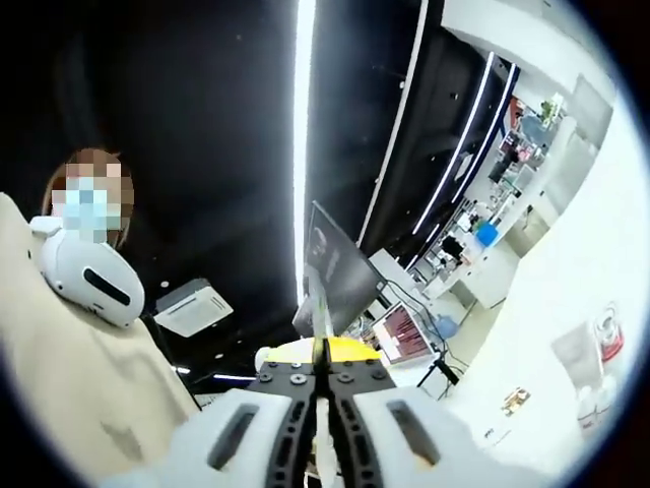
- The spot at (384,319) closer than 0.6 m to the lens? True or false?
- false
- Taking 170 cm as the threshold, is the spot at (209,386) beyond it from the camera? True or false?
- true
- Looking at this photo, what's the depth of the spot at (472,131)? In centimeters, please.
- It's 335.3 cm away.
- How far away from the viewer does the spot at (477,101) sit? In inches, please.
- About 103.2 in.
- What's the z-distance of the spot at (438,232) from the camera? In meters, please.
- The spot at (438,232) sits about 5.309 m away.
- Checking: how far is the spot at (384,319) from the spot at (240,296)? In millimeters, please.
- It's about 2738 mm.
